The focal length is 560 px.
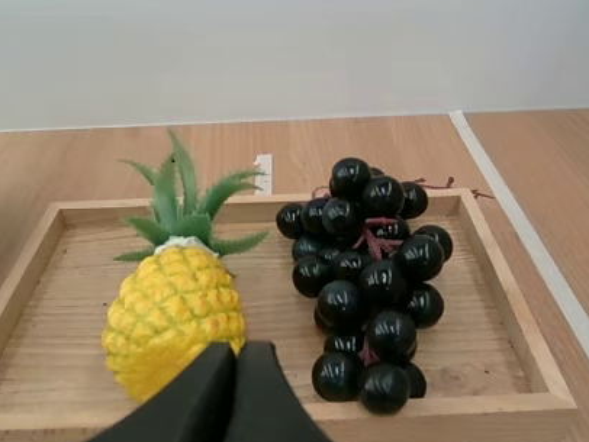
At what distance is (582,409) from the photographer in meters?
0.243

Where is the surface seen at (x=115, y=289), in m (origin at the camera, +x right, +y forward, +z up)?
(-0.097, 0.306, -0.037)

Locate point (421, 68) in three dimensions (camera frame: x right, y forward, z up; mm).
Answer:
(104, 455, 125)

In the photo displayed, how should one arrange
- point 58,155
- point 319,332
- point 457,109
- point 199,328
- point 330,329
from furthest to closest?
point 457,109
point 58,155
point 319,332
point 330,329
point 199,328

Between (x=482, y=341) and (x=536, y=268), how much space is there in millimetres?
75

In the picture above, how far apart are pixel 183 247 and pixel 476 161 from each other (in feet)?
0.830

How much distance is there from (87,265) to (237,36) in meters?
0.217

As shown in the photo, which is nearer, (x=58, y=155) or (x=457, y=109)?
(x=58, y=155)

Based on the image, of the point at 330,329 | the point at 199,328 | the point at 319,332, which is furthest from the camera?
the point at 319,332

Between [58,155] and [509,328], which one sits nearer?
[509,328]

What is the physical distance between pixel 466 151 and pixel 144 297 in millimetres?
294

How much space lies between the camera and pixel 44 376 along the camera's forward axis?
26.1cm

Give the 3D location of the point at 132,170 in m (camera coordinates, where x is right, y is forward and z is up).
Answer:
(-0.121, 0.422, 0.038)

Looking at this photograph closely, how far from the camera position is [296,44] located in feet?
1.446

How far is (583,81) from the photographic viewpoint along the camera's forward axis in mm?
465

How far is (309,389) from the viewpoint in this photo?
0.820 feet

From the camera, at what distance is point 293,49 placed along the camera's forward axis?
17.48 inches

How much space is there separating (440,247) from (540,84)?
11.27 inches

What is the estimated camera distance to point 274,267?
1.036ft

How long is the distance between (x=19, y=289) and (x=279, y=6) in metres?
0.271

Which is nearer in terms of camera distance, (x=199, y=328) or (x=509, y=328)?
(x=199, y=328)

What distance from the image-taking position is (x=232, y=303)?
0.234 meters

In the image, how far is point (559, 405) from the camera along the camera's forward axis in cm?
21.9
